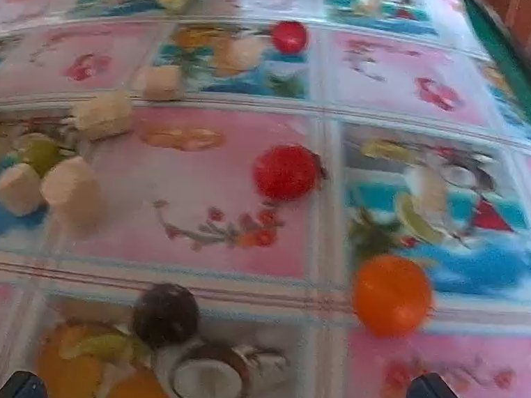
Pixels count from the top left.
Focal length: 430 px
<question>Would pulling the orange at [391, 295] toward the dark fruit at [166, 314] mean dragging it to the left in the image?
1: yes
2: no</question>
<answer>1: yes</answer>
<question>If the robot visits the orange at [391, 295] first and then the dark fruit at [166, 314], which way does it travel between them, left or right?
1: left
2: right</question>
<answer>1: left</answer>
